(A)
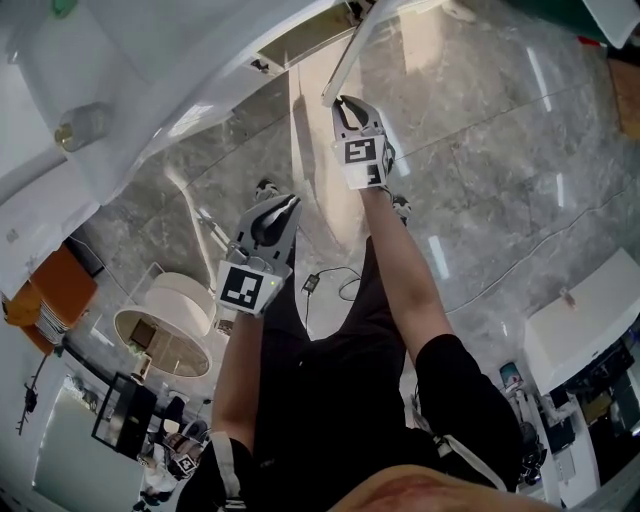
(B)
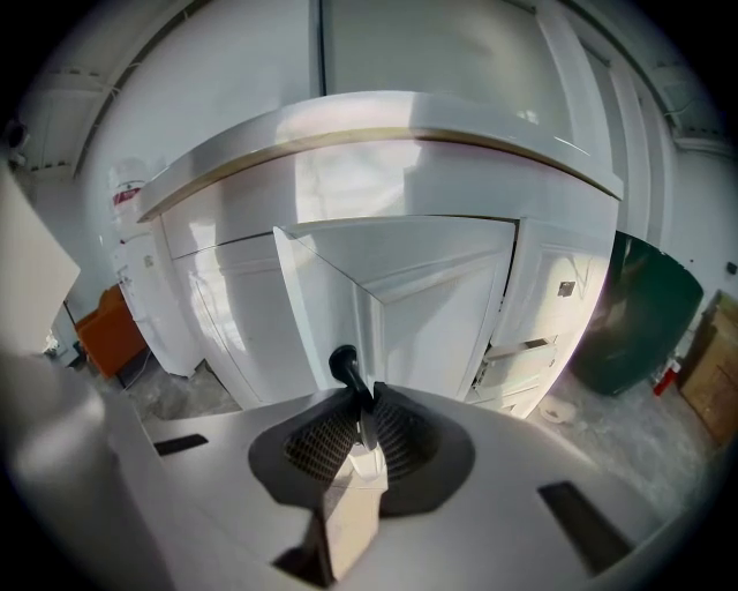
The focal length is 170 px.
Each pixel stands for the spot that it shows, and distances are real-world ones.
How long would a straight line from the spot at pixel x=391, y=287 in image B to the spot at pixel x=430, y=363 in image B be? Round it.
18 cm
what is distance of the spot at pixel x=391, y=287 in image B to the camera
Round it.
22 cm
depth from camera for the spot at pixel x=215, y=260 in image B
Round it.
22 cm
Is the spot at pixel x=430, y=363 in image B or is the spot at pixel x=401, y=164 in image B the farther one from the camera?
the spot at pixel x=430, y=363 in image B
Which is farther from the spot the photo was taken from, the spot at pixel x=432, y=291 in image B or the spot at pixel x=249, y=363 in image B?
the spot at pixel x=249, y=363 in image B
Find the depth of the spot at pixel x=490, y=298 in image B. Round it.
24 cm
